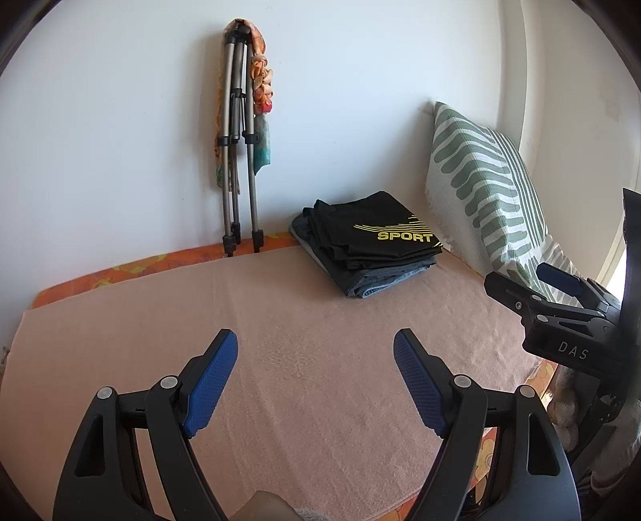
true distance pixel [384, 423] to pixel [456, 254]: 0.543 m
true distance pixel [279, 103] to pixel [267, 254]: 0.341 m
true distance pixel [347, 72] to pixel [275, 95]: 0.194 m
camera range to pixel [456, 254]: 0.624 m
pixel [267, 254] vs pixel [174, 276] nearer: pixel [174, 276]
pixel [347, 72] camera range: 0.457 m
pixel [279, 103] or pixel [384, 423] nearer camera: pixel [384, 423]
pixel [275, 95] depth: 0.433 m
